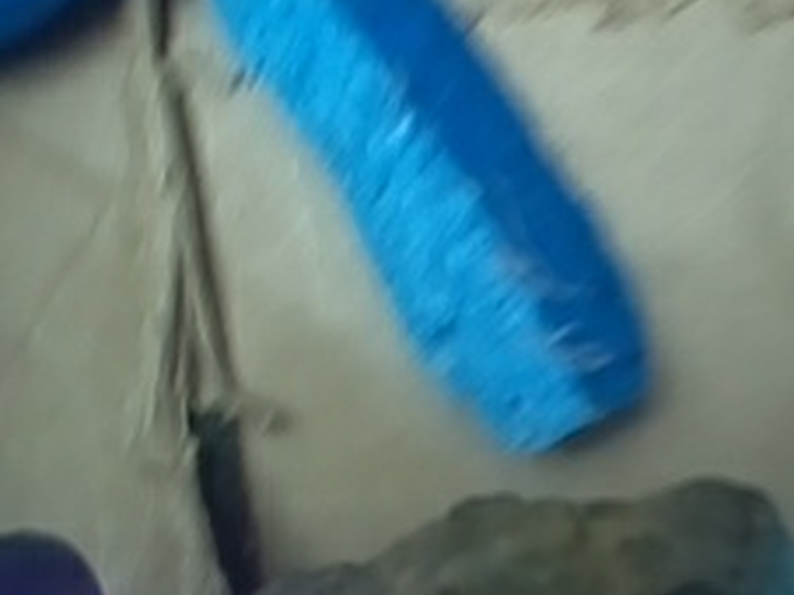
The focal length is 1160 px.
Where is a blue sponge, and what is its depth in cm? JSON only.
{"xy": [508, 292], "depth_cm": 13.0}
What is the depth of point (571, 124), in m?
0.155
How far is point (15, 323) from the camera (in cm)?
16.2
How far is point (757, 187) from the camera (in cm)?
15.2
